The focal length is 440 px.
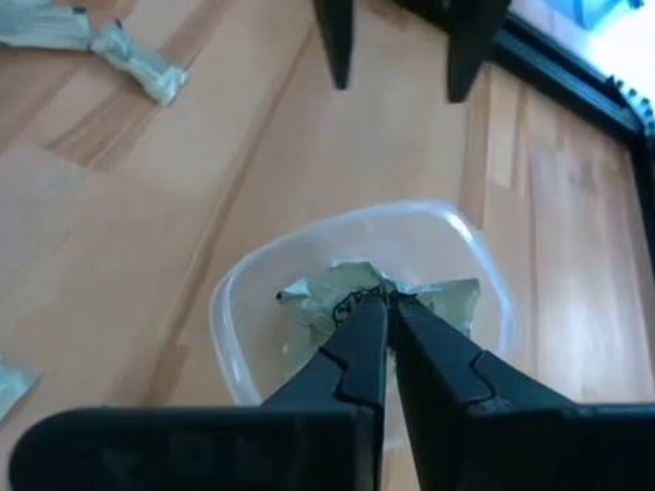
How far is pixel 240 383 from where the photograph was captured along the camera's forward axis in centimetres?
16.1

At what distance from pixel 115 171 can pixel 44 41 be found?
82mm

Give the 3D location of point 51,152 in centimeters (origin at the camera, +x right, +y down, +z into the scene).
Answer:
(-13.0, -4.4, 21.6)

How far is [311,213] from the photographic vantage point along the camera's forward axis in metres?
0.258

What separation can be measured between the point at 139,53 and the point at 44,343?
16.2 cm

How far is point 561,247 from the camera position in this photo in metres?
0.334

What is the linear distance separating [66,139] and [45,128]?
10 mm

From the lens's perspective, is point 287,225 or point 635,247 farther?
point 635,247

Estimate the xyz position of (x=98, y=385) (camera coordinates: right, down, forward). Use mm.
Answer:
(-91, 56, 183)

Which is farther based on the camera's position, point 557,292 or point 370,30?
point 370,30

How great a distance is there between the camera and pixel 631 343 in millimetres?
318

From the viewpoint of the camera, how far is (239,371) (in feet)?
0.529

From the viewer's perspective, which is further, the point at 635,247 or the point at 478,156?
the point at 635,247

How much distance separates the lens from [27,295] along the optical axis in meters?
0.187

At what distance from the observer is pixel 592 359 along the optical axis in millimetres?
295

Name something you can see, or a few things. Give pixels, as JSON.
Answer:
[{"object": "tub", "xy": [239, 317]}]

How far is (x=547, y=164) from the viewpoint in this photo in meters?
0.378

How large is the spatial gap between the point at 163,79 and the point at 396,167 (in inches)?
5.98
